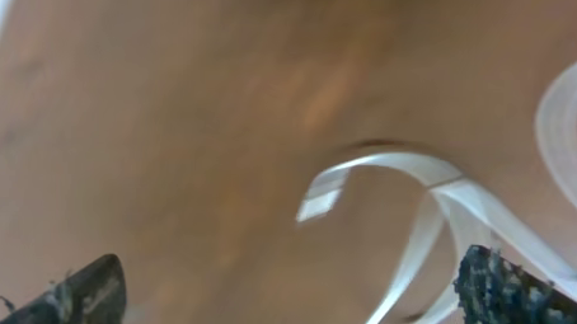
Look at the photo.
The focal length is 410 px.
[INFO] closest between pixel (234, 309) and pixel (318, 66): pixel (318, 66)
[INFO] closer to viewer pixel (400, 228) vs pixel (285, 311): pixel (400, 228)
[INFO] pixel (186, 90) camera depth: 12.2 inches
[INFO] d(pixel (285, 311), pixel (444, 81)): 7.1 inches
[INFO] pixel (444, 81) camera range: 8.9 inches
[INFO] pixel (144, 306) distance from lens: 13.6 inches
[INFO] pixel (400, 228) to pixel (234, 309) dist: 5.5 inches
